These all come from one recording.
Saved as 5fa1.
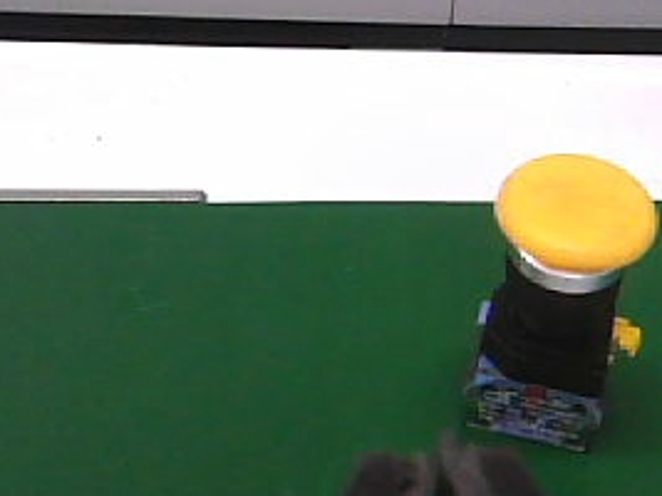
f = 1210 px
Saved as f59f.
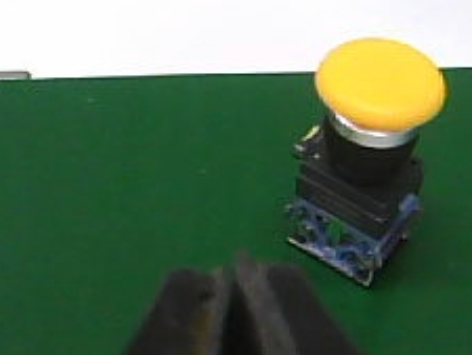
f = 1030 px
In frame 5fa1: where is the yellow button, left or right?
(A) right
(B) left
(A)
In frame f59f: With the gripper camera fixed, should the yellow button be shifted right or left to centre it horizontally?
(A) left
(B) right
(A)
